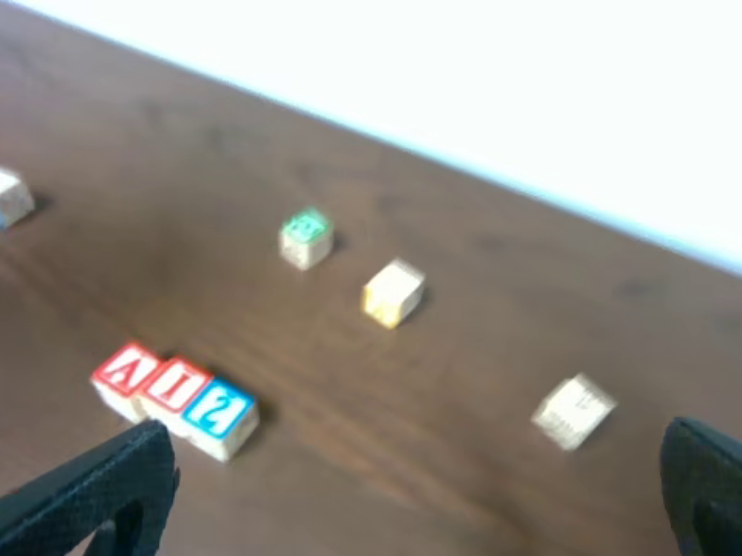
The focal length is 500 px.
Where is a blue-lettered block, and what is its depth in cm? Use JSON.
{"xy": [220, 416], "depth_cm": 28.3}
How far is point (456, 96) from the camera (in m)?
0.523
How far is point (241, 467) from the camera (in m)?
0.296
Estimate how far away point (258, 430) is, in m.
0.313
